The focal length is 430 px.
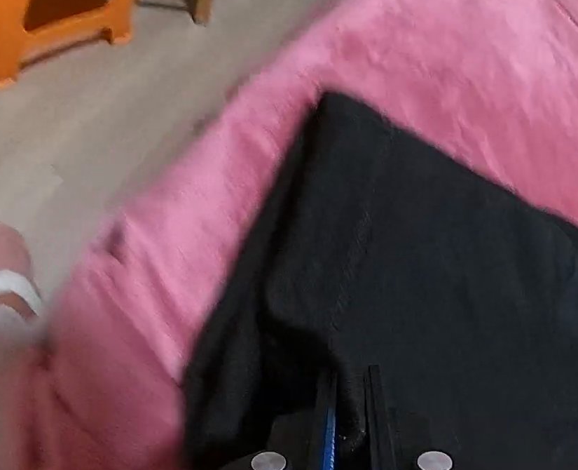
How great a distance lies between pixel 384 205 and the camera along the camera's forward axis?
0.179 metres

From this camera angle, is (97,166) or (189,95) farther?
(189,95)

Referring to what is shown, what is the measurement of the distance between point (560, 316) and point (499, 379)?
62mm

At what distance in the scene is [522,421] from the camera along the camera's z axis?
16.8cm

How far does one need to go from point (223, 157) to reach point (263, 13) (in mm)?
901

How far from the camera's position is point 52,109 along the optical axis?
625 millimetres

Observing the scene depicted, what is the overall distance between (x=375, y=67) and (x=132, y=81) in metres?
0.591

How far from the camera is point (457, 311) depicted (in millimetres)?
175

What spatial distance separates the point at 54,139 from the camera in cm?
61.1

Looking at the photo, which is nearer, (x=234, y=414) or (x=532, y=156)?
(x=234, y=414)

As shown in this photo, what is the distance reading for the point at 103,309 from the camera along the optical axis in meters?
0.139

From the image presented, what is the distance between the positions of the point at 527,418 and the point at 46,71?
0.820 meters

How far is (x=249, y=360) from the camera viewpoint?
0.136 metres

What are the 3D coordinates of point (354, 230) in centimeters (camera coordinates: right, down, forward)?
(2.6, -0.2, 16.9)

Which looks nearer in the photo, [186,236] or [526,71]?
[186,236]

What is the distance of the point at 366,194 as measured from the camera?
7.02 inches

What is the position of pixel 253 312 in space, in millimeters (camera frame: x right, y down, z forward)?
(-12, 26, 147)
